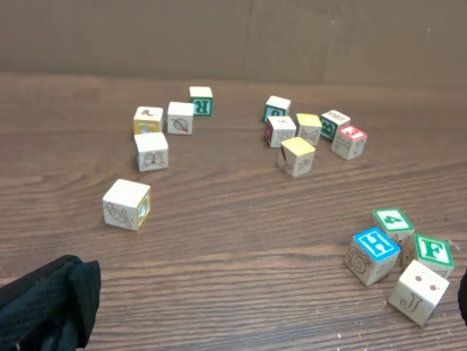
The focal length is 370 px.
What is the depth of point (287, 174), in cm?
42.2
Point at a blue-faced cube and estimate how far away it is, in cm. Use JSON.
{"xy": [372, 254], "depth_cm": 29.7}
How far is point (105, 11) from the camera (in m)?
0.535
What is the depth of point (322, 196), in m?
0.399
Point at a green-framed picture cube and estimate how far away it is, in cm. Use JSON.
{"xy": [390, 219], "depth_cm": 33.7}
